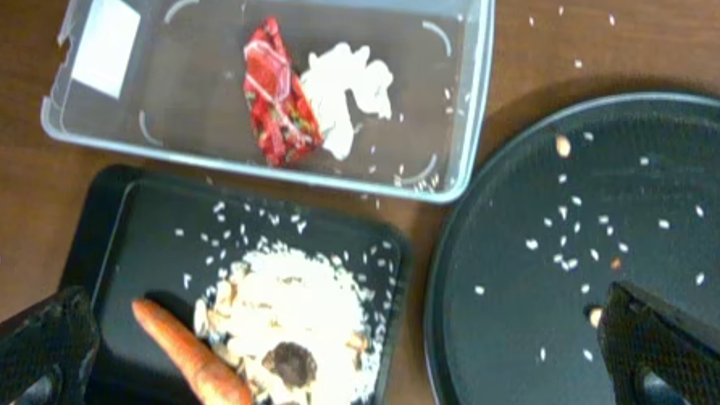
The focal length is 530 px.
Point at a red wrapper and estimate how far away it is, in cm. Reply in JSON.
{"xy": [288, 134], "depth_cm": 45.3}
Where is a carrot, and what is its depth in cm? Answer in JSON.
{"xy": [218, 388], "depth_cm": 39.2}
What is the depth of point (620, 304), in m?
0.090
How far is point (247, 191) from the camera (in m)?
0.438
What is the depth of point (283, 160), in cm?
45.4
